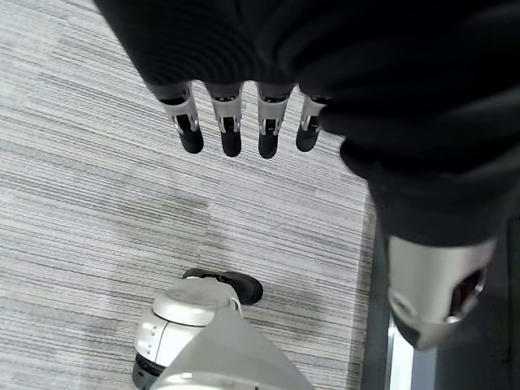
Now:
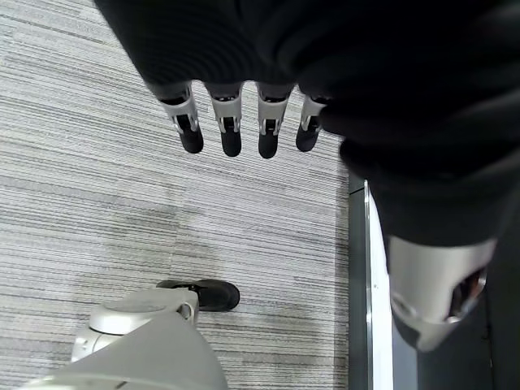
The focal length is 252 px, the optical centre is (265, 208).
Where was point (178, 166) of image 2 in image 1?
[213, 159]
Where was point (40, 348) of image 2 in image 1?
[74, 319]
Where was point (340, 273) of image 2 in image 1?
[362, 280]
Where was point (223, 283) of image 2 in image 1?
[247, 278]
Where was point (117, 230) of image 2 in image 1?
[153, 215]
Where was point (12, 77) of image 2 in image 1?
[67, 60]
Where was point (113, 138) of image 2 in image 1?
[156, 127]
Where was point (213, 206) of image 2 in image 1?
[244, 202]
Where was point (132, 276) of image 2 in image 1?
[163, 261]
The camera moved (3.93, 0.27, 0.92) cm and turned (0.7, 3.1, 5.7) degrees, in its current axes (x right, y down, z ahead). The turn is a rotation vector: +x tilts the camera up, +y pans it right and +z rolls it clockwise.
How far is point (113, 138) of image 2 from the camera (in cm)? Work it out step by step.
Same point in image 1: (156, 127)
Lens distortion: small
Without the rotation = (156, 127) rotated by (-0.7, -3.1, -5.7) degrees = (132, 140)
Disparity in x = 132 − 113 = 19 px
Pixels from centre = 132 − 265 = -133 px
Depth = (focal length × move right − pixels from centre × move ahead) / disparity = (252 × 3.93 − (-133) × 0.92) / 19 = (990.36 − (-122.36)) / 19 = 1112.72 / 19 = 58.6 cm
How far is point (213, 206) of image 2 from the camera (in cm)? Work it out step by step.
Same point in image 1: (244, 202)
Lens distortion: small
Without the rotation = (244, 202) rotated by (-0.7, -3.1, -5.7) degrees = (230, 208)
Disparity in x = 230 − 213 = 17 px
Pixels from centre = 230 − 265 = -35 px
Depth = (focal length × move right − pixels from centre × move ahead) / disparity = (252 × 3.93 − (-35) × 0.92) / 17 = (990.36 − (-32.2)) / 17 = 1022.56 / 17 = 60.2 cm
